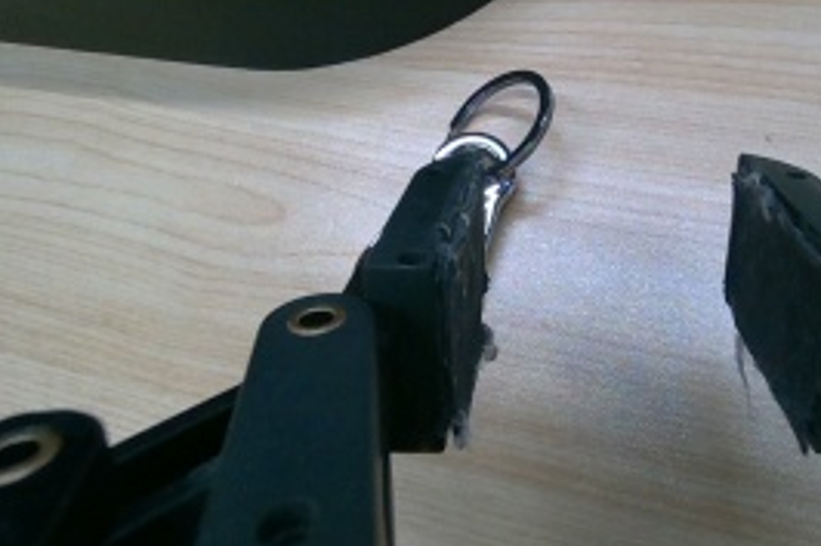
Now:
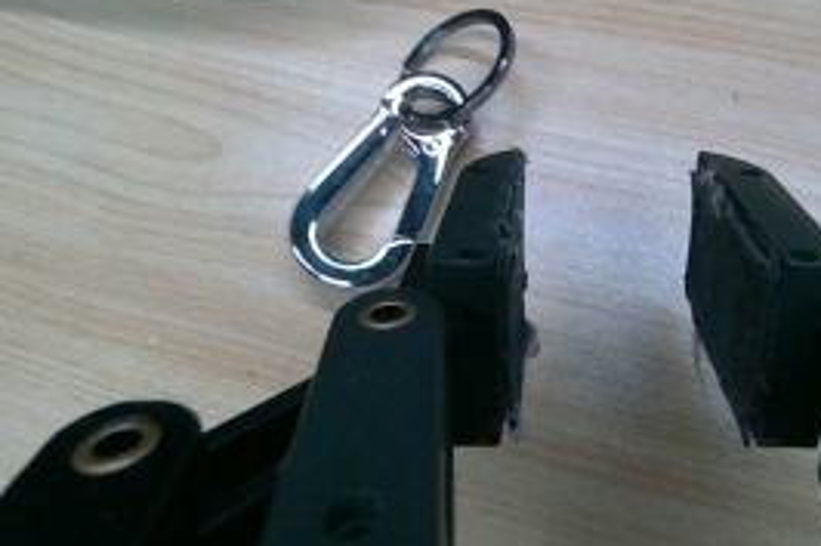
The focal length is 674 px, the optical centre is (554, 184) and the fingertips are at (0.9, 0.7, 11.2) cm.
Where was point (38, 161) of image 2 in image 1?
[122, 232]
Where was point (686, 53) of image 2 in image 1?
[718, 100]
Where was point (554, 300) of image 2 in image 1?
[600, 343]
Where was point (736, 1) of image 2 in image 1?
[763, 47]
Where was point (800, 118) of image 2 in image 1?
out of view
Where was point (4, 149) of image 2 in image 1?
[93, 222]
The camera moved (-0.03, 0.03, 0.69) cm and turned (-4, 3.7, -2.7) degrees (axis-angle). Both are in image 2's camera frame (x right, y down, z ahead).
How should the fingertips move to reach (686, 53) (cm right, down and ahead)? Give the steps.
Same point in image 1: (718, 100)
Lens distortion: small
Without the rotation = (718, 100) rotated by (4, -3.7, 2.7) degrees = (679, 60)
Disparity in x = 679 - 686 = -7 px, too small to triangulate
Estimated depth ~ 15.1 cm
Right of the camera = (x - centre x) * depth / focal length = (686 - 554) * 15.1 / 674 = 3.0 cm
Down from the camera = (y - centre y) * depth / focal length = (53 - 184) * 15.1 / 674 = -2.9 cm
From the fingertips = (right, down, depth) - fingertips = (3.0, -2.9, 15.1) - (0.9, 0.7, 11.2) = (2.1, -3.6, 3.9) cm
Between the fingers? no
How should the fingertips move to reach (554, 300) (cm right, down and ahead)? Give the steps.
Same point in image 1: (600, 343)
Lens distortion: small
Without the rotation = (600, 343) rotated by (4, -3.7, 2.7) degrees = (550, 295)
Disparity in y = 295 - 300 = -5 px, too small to triangulate
Estimated depth ~ 12.4 cm
Right of the camera = (x - centre x) * depth / focal length = (554 - 554) * 12.4 / 674 = 0.0 cm
Down from the camera = (y - centre y) * depth / focal length = (300 - 184) * 12.4 / 674 = 2.1 cm
From the fingertips = (right, down, depth) - fingertips = (0.0, 2.1, 12.4) - (0.9, 0.7, 11.2) = (-0.9, 1.4, 1.2) cm
Between the fingers? maybe
